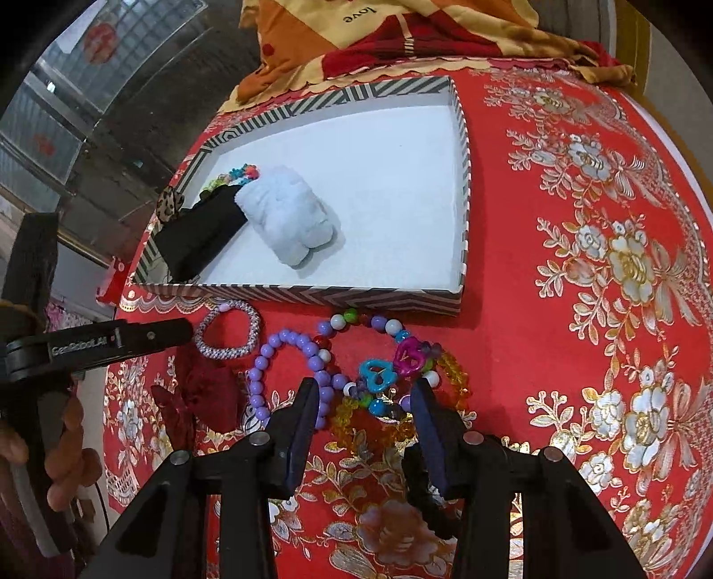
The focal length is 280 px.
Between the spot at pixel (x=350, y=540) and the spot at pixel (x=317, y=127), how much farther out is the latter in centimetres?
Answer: 12.4 cm
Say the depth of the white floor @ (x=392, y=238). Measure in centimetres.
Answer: 17.4 cm
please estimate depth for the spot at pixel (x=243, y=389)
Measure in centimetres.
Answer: 17.8 cm
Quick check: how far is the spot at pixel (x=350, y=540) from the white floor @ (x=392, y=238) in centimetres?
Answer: 19.4 cm
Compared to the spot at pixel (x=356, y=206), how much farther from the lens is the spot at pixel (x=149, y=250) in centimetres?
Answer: 5.1 cm
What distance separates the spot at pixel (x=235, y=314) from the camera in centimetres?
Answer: 20.2 cm
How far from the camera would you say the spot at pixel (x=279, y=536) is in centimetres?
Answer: 13.7 cm
